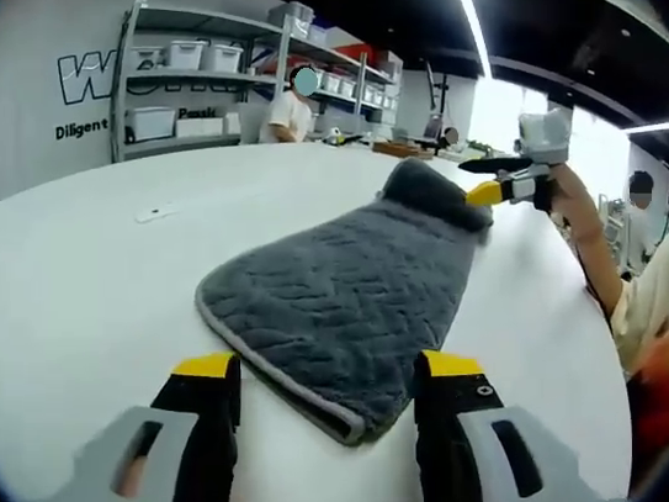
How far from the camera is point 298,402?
11.6 centimetres

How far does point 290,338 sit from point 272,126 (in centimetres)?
184.7

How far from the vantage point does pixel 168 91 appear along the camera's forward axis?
1.796 m

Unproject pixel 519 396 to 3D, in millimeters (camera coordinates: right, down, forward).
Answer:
(124, 98, 121)

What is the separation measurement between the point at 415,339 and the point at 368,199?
343 mm

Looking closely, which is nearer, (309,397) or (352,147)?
(309,397)

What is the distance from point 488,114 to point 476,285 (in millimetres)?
6522

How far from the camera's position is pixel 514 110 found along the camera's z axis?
425.7 cm

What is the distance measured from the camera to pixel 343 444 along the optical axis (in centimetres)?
10.0

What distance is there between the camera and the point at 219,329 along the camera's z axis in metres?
0.144

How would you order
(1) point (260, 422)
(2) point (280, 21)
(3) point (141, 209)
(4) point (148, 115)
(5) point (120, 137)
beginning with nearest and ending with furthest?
(1) point (260, 422) < (3) point (141, 209) < (5) point (120, 137) < (4) point (148, 115) < (2) point (280, 21)

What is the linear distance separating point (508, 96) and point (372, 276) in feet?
21.899

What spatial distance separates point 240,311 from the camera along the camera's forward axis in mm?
156

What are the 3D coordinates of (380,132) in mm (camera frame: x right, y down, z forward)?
(842, -2128, 4338)

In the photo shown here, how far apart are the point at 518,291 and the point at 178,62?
7.428ft

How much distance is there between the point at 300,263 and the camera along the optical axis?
0.214m

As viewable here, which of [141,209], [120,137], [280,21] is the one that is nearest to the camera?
[141,209]

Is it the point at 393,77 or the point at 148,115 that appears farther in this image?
the point at 393,77

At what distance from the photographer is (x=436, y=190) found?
381 millimetres

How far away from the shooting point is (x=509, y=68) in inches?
151.52

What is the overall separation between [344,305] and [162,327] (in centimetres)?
12.7

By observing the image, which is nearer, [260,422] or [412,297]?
[260,422]

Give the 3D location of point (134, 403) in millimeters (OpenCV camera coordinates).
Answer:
(-104, 83, 89)
